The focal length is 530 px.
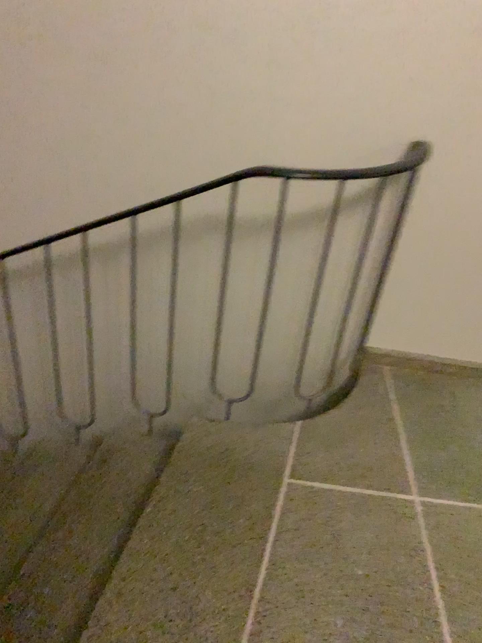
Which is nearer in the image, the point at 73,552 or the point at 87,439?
the point at 73,552

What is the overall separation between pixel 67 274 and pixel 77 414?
0.73 meters

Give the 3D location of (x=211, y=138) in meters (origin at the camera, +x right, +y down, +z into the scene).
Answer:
(-0.10, -0.61, 1.85)

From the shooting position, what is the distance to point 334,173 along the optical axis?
185 cm

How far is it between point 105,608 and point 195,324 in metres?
1.17

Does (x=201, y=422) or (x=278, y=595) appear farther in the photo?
(x=201, y=422)

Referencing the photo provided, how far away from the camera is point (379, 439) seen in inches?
74.5

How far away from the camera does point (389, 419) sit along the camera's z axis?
6.55ft

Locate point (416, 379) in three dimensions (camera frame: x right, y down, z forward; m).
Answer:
(0.73, 0.27, 2.20)

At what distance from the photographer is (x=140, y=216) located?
2.04 m

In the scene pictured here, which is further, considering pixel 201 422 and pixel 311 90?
pixel 201 422

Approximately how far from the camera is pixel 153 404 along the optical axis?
249 centimetres

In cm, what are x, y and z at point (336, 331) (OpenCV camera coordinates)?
(41, 7, 224)

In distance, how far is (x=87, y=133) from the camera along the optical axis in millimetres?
1872

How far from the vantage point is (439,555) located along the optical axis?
152cm

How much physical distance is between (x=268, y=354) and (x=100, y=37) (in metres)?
1.32

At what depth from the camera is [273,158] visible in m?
1.87

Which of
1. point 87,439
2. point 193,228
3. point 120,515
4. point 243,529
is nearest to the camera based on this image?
point 243,529

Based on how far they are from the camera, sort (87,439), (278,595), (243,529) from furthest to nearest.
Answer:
(87,439)
(243,529)
(278,595)

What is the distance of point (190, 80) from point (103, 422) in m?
1.52

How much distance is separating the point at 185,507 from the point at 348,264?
1.07 m

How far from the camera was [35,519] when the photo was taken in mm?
1773

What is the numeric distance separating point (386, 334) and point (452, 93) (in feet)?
3.13
